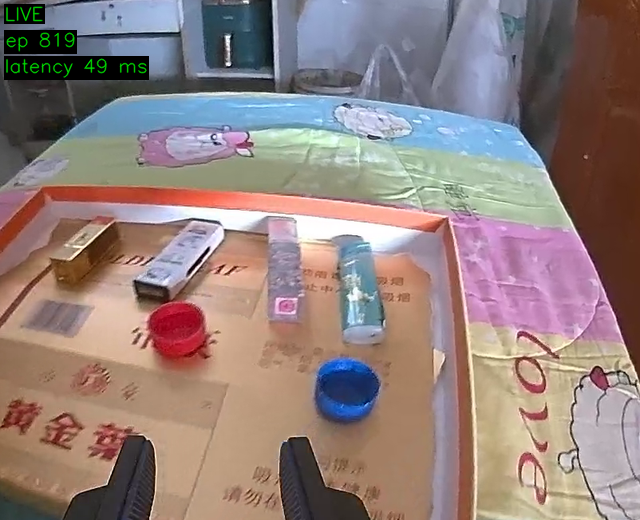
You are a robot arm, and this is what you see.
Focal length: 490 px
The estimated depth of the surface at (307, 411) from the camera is 22.4 centimeters.
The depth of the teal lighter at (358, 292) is 27.7 centimeters.
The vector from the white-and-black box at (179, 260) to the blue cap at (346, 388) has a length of 13.1 centimeters.
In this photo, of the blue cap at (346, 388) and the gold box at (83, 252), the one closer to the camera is the blue cap.
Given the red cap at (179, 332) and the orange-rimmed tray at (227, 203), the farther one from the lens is the orange-rimmed tray.
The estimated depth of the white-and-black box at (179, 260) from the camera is 29.1 centimeters.
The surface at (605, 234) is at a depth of 75.0 centimeters.
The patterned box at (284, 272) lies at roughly 27.6 centimeters from the camera.
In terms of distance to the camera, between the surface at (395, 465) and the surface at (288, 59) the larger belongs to the surface at (288, 59).
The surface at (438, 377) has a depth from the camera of 24.5 centimeters.
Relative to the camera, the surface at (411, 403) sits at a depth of 23.3 centimeters.
